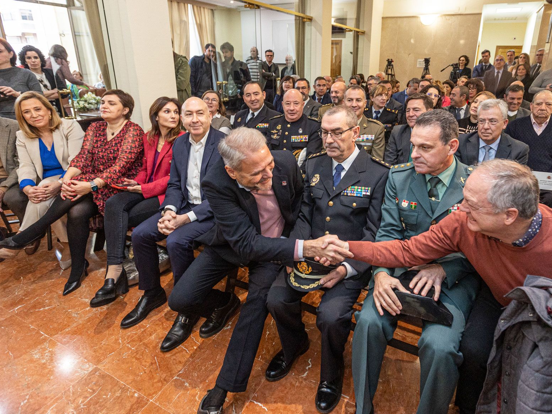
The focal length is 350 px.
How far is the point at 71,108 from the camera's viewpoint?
174 inches

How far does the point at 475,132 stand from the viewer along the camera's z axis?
2854 mm

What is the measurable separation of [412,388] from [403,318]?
47 centimetres

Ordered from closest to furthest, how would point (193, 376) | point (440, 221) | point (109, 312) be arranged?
point (440, 221) < point (193, 376) < point (109, 312)

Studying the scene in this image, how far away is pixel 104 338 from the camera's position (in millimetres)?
2279

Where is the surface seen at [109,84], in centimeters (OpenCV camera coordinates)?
(-201, -148, 432)

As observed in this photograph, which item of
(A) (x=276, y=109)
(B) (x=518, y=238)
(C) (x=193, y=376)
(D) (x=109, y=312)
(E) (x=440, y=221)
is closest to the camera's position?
(B) (x=518, y=238)

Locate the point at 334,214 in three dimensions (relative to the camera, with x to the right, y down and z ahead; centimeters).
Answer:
(33, 5, 199)

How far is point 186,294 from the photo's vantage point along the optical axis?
6.82 ft

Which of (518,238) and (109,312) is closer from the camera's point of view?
(518,238)

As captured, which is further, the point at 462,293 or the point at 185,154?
the point at 185,154

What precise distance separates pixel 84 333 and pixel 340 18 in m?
10.8

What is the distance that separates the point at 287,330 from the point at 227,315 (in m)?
0.65

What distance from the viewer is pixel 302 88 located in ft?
17.0

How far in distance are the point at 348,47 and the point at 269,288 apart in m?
10.7

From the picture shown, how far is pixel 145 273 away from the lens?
2.49 m

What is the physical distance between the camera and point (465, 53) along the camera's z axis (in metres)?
11.3

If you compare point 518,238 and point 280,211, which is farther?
point 280,211

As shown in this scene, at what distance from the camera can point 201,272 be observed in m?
2.11

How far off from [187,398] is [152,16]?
3922 millimetres

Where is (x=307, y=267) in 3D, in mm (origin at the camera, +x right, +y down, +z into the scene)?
(163, 309, 1802)

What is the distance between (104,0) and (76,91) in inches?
43.2

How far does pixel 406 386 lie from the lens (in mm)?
1830
